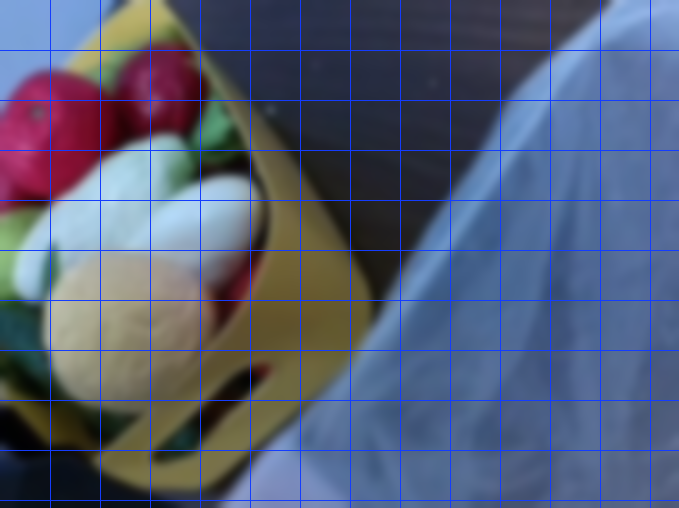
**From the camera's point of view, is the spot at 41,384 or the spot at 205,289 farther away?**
The spot at 41,384.

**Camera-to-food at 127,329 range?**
0.291 m.

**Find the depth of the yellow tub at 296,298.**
0.331 m.

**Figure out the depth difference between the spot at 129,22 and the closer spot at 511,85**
0.071 m.

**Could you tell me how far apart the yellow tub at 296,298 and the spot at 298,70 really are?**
0.261 m.

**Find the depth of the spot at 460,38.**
0.459 m.

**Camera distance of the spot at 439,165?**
0.426 m.

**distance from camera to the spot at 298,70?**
0.537 m.

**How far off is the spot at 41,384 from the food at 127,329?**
0.149 m.

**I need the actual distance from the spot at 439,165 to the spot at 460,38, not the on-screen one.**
0.098 m.

